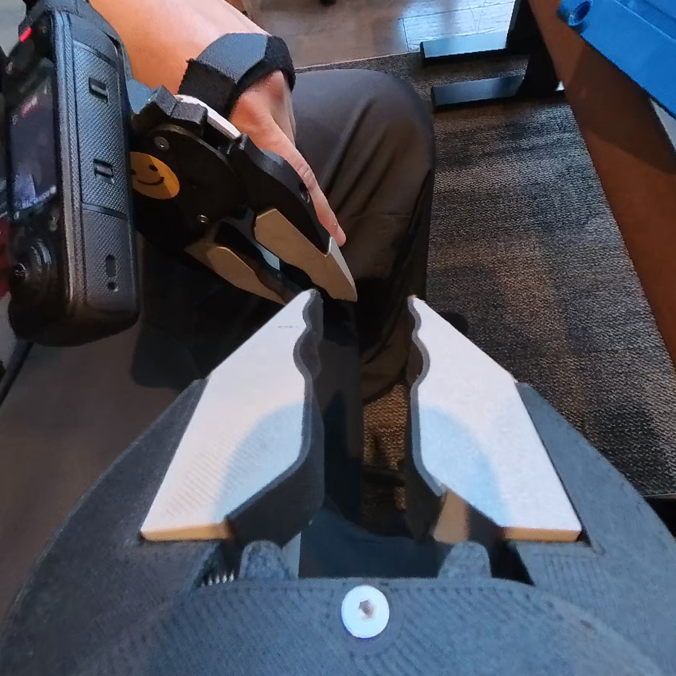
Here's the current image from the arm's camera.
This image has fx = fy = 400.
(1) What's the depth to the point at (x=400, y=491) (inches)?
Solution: Maybe 26.6 in.
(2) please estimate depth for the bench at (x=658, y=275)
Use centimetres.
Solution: Its depth is about 11.3 cm.
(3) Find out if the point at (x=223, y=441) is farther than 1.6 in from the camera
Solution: Yes.
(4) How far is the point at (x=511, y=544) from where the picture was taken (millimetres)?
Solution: About 60 mm.
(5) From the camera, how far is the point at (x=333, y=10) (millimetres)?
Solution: Roughly 1326 mm from the viewpoint.
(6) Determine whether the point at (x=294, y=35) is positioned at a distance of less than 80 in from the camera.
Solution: Yes.
